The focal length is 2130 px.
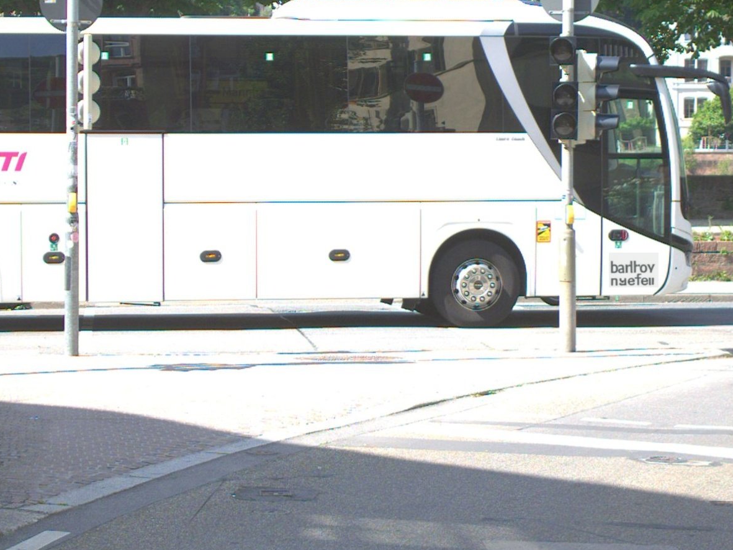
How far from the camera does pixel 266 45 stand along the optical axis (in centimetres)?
2427

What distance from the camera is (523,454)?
1379 centimetres

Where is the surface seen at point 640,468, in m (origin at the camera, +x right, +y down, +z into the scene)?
(1.70, 1.19, 13.21)

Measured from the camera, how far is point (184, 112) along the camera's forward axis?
943 inches

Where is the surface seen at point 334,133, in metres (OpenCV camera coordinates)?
(-0.37, -1.60, 24.20)

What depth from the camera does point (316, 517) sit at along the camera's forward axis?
11035mm

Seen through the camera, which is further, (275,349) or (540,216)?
(540,216)

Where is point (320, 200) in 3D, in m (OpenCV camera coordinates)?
(-0.52, -0.85, 24.21)

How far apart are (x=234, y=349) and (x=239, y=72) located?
3685mm

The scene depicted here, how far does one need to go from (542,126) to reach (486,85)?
827 mm

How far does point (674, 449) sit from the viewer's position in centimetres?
1426

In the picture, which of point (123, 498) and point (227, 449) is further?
point (227, 449)

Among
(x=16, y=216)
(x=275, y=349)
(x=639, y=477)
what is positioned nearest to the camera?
(x=639, y=477)

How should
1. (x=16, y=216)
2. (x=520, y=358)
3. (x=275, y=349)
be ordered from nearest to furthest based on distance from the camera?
1. (x=520, y=358)
2. (x=275, y=349)
3. (x=16, y=216)

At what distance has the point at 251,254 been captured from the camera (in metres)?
24.1

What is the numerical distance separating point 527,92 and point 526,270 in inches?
80.8

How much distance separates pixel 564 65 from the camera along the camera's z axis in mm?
20484

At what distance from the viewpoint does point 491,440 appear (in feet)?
47.5

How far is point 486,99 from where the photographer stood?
80.3ft

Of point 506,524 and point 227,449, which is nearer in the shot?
point 506,524

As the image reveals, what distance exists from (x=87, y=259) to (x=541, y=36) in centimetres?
579

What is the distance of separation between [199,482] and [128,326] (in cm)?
1266

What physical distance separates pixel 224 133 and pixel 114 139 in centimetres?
124
